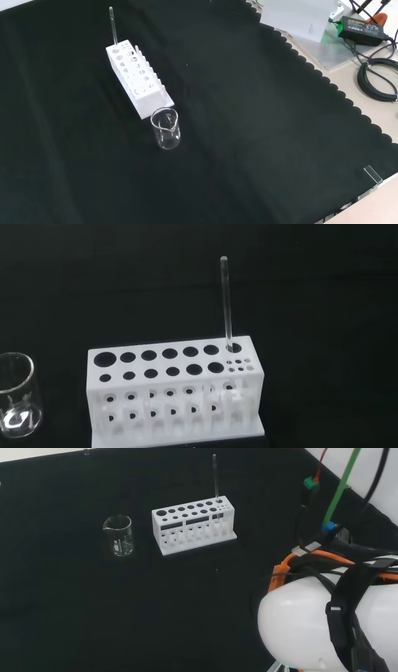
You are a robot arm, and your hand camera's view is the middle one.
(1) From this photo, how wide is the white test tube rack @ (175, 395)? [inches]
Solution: 5.2 in.
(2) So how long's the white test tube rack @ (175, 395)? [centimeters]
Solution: 22.7 cm.
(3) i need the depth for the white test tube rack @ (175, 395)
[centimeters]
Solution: 59.2 cm.
